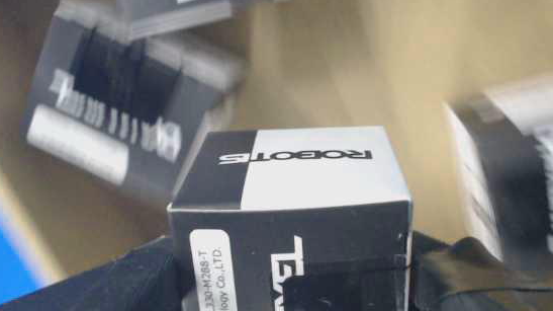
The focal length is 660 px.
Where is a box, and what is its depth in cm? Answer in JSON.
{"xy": [290, 221], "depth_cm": 11.9}
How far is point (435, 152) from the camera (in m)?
0.268
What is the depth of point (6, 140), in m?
0.225
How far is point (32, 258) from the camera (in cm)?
22.1
